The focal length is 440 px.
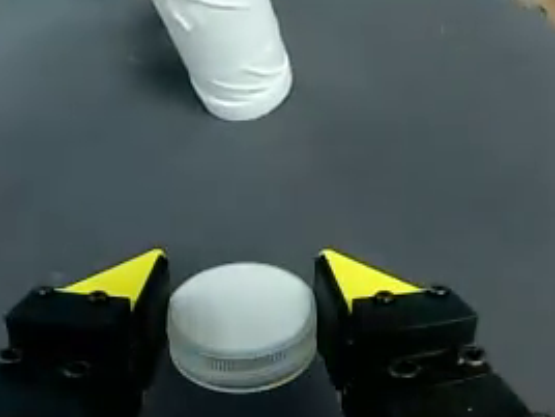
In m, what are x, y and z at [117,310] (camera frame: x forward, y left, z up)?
(0.086, 0.033, -0.023)

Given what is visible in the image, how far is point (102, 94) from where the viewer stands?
1.067 ft

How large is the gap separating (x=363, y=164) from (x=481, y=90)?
102 millimetres

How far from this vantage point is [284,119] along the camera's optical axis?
0.891 ft

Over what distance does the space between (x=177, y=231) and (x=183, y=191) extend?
0.092ft

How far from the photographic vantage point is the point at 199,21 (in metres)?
0.208

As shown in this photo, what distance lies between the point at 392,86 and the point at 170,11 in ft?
0.499

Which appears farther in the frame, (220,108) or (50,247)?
(220,108)

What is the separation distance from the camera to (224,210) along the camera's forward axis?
23.2 cm

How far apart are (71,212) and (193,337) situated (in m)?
0.183

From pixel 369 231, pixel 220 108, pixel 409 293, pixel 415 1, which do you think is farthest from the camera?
pixel 415 1

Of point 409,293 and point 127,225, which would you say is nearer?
point 409,293

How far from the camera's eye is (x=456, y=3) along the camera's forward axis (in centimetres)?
33.1

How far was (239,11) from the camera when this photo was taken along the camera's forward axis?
0.210 m

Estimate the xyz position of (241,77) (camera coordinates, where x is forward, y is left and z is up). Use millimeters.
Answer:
(250, 21, 77)

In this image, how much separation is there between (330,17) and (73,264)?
0.280m

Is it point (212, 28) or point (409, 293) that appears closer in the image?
point (409, 293)

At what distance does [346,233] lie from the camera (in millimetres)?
211

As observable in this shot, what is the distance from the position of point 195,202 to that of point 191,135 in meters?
0.058

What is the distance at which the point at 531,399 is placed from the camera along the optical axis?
141 millimetres

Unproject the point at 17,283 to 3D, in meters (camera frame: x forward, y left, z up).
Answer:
(0.216, 0.144, -0.050)

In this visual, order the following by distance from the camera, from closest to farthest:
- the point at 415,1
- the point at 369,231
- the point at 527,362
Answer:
the point at 527,362 → the point at 369,231 → the point at 415,1

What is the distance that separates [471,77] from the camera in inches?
10.46
